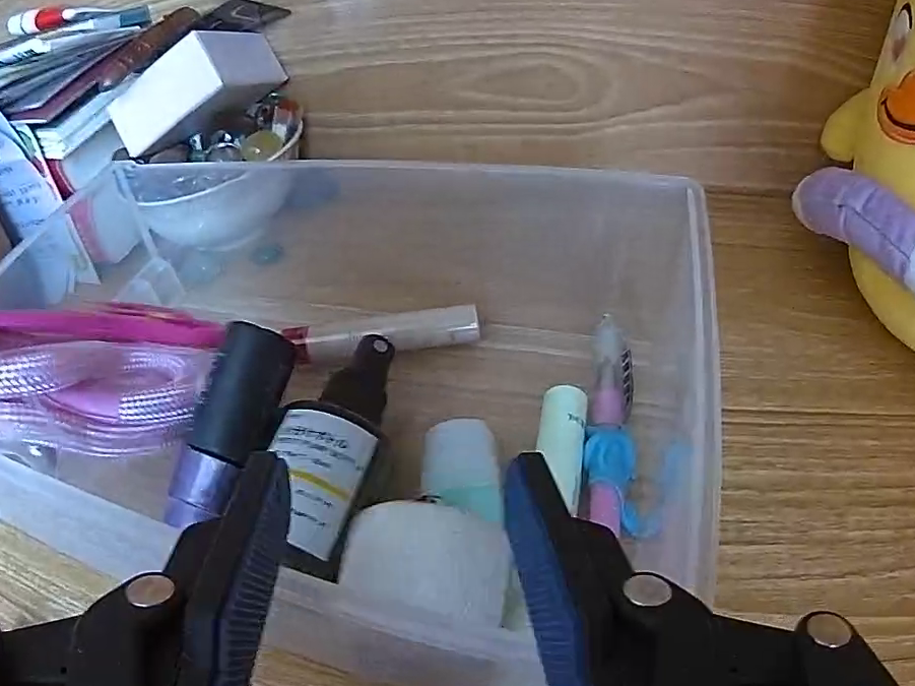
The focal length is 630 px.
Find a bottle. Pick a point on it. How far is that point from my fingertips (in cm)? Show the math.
Where the fingertips would meet: pixel (397, 490), depth ≈ 12.9 cm
Bottle: pixel (328, 439), depth ≈ 17.3 cm
Ahead = object depth − fingertip depth = 17.3 − 12.9 = 4.4 cm
Right of the fingertips ≈ -1.9 cm
Down from the fingertips ≈ -0.2 cm
Total distance = √(ahead² + right² + down²) = √(4.4² + (-1.9)² + (-0.2)²) = 4.8 cm
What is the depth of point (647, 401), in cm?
20.8
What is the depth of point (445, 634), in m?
0.099
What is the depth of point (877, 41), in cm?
22.2
